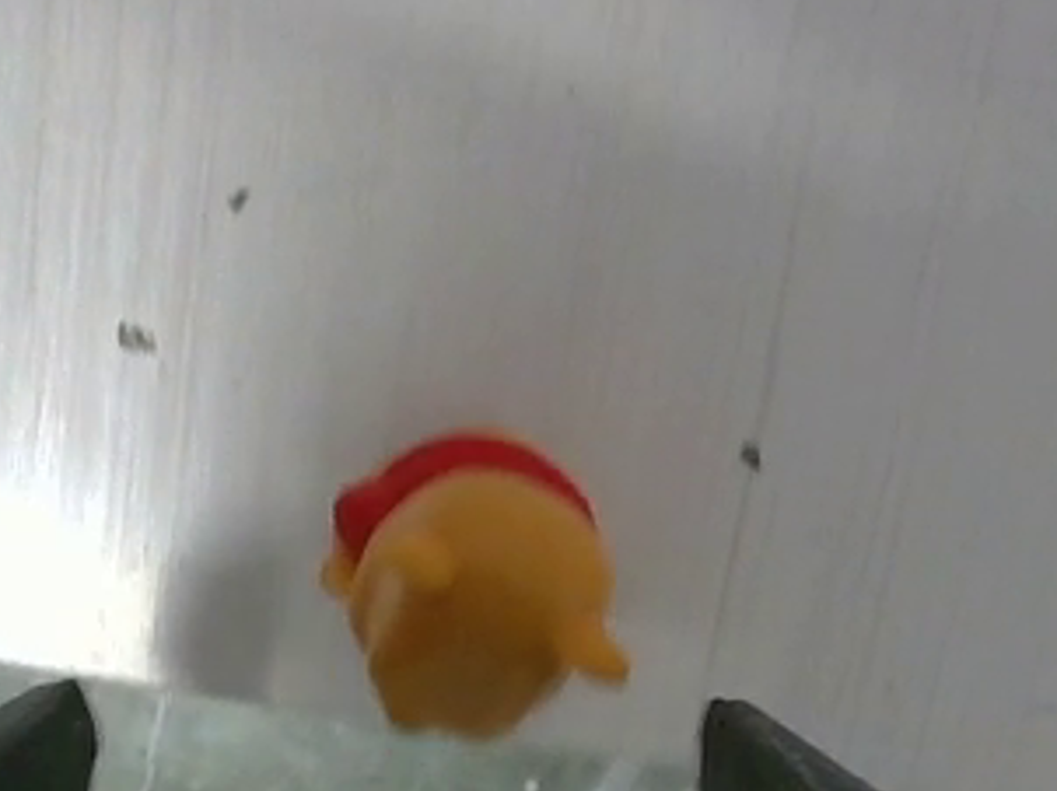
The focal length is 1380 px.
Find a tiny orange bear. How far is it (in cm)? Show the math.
Position in the image: (467, 568)
Opposite edges: (357, 635), (597, 529)
Apparent size = √((597 - 357)² + (635 - 529)²) = 262 px
True size ≈ 2.4 cm
Distance from the camera = focal length · true size / apparent size = 1380 · 2.4 / 262 = 12.6 cm
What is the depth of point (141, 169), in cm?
15.9
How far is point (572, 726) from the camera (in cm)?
17.3
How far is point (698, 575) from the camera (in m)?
0.168
